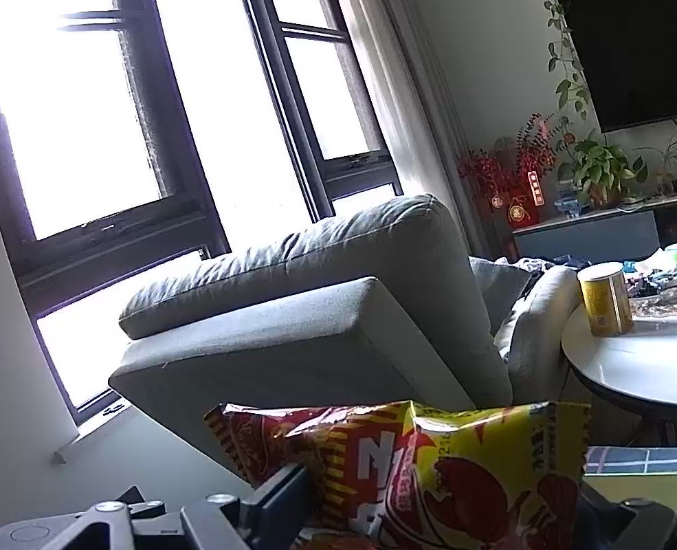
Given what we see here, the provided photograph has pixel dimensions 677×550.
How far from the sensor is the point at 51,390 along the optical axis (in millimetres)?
943

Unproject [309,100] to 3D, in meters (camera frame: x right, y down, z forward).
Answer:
(-0.139, -0.732, 2.061)

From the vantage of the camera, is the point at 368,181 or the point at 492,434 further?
the point at 368,181

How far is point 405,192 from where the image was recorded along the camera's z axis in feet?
7.569

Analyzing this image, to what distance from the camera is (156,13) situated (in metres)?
1.394

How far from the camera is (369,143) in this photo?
2315 mm

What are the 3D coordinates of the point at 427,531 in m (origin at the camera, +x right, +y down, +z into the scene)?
(0.019, 0.059, 0.107)

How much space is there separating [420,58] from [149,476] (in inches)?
83.30

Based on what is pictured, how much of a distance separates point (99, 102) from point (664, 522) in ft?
5.020

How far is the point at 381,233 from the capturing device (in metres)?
0.570

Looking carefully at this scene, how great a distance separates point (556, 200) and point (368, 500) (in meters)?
2.368

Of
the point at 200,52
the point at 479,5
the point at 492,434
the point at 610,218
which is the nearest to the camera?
the point at 492,434

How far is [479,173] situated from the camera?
2.313 m

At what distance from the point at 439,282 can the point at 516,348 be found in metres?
0.249

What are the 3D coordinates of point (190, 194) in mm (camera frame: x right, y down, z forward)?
(-433, -239, 1442)

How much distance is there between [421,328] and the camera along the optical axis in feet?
1.936

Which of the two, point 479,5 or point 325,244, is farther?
point 479,5

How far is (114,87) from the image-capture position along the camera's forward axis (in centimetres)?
132.8

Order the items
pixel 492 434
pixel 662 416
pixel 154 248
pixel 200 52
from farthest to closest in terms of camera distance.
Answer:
pixel 200 52 → pixel 154 248 → pixel 662 416 → pixel 492 434

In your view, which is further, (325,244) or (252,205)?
(252,205)

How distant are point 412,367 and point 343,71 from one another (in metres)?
2.028

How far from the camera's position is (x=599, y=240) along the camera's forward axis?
2.039 m

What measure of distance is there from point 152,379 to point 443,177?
1.832 m
